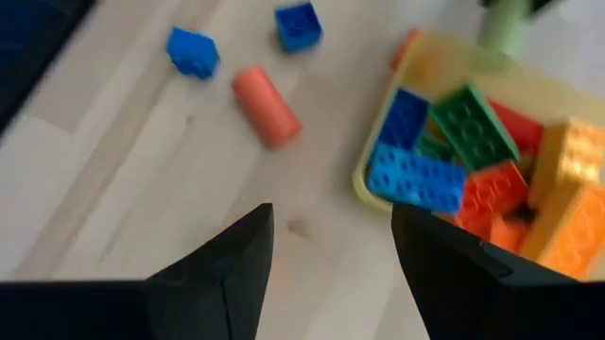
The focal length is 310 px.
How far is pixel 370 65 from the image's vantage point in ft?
0.882

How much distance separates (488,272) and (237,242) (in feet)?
0.178

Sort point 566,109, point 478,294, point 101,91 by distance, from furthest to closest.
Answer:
point 101,91 > point 566,109 > point 478,294

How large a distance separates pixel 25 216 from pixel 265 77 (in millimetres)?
212

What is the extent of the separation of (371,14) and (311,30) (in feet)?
0.220

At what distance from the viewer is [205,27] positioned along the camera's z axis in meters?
0.267

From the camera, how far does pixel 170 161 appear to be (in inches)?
9.68

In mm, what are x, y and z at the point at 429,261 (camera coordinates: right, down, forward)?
(34, 24, 81)

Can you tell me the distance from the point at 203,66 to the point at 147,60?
0.059m

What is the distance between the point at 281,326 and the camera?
229 mm

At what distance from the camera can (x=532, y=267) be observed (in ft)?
0.203

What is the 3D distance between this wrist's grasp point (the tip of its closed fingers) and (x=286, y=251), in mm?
139

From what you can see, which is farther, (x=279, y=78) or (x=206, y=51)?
(x=279, y=78)

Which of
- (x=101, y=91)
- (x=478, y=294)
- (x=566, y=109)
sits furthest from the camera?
(x=101, y=91)

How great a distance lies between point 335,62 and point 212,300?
0.814ft

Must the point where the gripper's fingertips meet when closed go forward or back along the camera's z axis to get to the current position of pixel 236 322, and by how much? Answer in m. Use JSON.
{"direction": "back", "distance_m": 0.042}

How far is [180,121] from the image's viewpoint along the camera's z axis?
25.2cm

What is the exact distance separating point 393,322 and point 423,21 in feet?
0.858

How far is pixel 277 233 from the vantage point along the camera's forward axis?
9.47 inches

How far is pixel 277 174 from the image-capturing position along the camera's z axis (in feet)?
0.815

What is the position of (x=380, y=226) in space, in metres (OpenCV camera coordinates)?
(0.063, 0.045, 0.246)

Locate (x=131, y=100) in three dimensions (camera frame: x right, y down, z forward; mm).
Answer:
(-141, -58, 253)

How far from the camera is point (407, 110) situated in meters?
0.238

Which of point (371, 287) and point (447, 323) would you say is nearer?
point (447, 323)

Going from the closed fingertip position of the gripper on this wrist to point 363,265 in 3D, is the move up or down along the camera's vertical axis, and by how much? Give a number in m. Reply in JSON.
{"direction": "down", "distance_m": 0.056}

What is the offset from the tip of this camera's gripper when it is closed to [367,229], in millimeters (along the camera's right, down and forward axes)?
(42, 29, 135)

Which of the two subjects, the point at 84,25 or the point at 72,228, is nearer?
the point at 72,228
